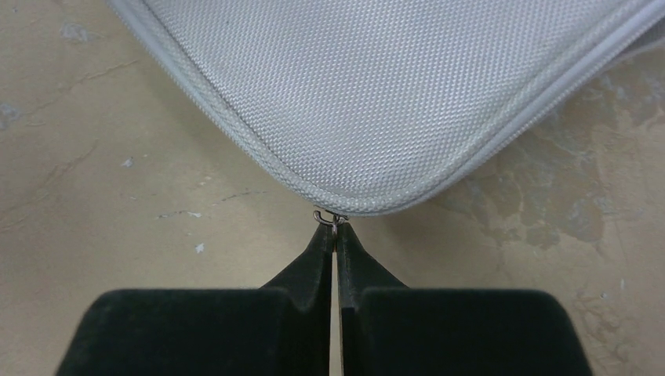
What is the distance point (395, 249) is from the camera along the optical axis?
21.1 cm

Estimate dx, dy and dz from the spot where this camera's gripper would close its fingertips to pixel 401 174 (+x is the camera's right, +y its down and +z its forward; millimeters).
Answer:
(23, -22, -33)

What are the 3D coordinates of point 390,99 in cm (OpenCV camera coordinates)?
(1.8, -3.3, 12.1)

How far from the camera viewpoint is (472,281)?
21.0 centimetres

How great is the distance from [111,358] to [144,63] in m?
0.228

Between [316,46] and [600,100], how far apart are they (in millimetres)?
177

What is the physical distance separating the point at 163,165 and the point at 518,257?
0.229m

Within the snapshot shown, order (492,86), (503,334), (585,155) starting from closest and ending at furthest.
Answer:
(503,334), (492,86), (585,155)

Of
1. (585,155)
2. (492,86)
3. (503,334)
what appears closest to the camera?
(503,334)

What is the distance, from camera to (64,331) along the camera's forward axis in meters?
0.225

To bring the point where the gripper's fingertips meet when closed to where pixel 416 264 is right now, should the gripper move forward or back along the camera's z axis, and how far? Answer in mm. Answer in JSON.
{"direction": "forward", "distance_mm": 61}

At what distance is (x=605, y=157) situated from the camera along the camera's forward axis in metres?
0.201

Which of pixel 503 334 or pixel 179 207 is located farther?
pixel 179 207

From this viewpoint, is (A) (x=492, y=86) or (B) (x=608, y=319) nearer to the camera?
(A) (x=492, y=86)

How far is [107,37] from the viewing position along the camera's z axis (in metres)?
0.211

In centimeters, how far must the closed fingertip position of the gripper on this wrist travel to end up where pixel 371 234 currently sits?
6.6

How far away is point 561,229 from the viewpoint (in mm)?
205

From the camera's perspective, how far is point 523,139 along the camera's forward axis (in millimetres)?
203

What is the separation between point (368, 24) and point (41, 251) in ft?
0.820

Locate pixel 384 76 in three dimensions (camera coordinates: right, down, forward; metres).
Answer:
(0.017, -0.043, 0.124)

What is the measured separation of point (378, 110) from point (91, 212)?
0.205m

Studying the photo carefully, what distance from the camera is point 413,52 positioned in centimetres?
12.5

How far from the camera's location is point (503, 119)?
0.116 metres

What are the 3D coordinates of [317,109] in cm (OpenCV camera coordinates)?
(-0.8, -3.1, 12.3)

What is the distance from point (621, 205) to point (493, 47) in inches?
5.98

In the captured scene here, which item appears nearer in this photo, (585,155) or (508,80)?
(508,80)

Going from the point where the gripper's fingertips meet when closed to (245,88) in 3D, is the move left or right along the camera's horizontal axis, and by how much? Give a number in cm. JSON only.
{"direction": "left", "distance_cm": 3.4}
